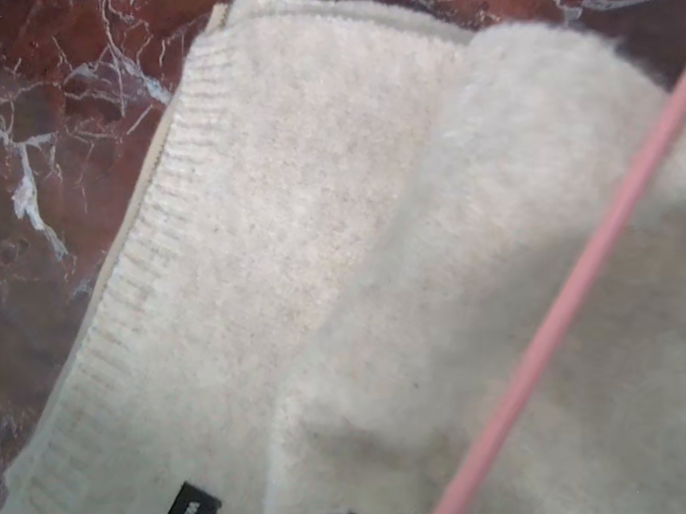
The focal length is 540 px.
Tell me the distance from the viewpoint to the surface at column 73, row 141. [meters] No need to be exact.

Looks like 0.33 meters.

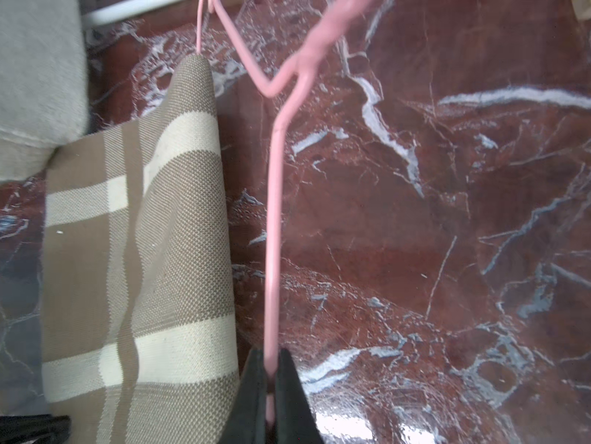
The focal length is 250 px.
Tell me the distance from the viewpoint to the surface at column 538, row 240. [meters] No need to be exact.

Looks like 0.19 meters.

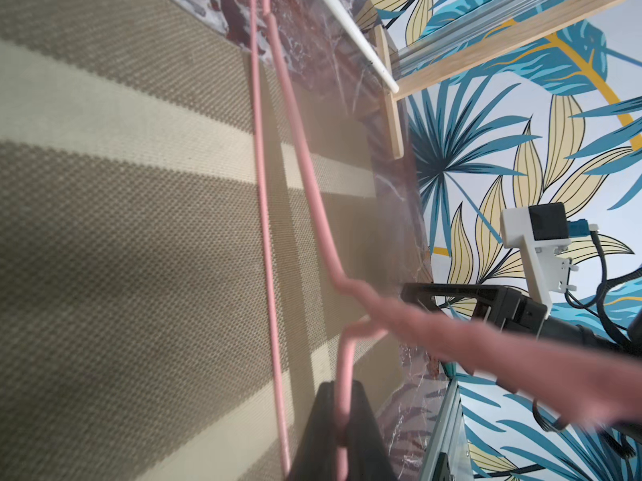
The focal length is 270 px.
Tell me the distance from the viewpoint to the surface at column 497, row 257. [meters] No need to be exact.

Looks like 0.56 meters.

